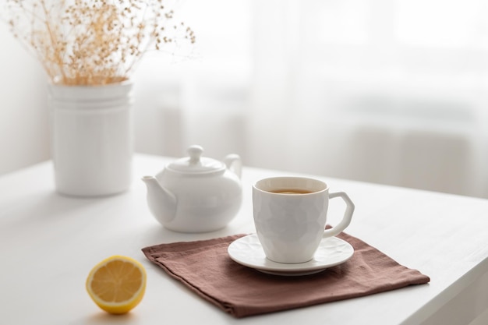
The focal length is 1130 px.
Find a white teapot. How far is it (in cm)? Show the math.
Location: (196, 192)
Edges: (149, 205), (240, 181)
Size in pixels = sqrt((240 - 149)^2 + (205 - 181)^2) = 94 px
Real size: about 12.5 cm
Distance = focal length * real size / size in pixels = 1130 * 12.5 / 94 = 150.3 cm
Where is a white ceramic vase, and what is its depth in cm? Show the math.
Location: (91, 138)
Edges: (90, 86), (93, 196)
Size in pixels = sqrt((93 - 90)^2 + (196 - 86)^2) = 110 px
Real size: about 16.4 cm
Distance = focal length * real size / size in pixels = 1130 * 16.4 / 110 = 168.5 cm
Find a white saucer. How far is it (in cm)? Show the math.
Location: (316, 265)
Edges: (228, 254), (351, 256)
Size in pixels = sqrt((351 - 228)^2 + (256 - 254)^2) = 123 px
Real size: about 14.9 cm
Distance = focal length * real size / size in pixels = 1130 * 14.9 / 123 = 136.9 cm
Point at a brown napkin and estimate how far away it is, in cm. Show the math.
Location: (276, 289)
Edges: (145, 254), (426, 282)
Size in pixels = sqrt((426 - 145)^2 + (282 - 254)^2) = 282 px
Real size: about 32.9 cm
Distance = focal length * real size / size in pixels = 1130 * 32.9 / 282 = 131.8 cm
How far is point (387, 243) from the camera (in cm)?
145.6
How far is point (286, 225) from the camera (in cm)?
132.3
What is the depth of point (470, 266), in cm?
137.3
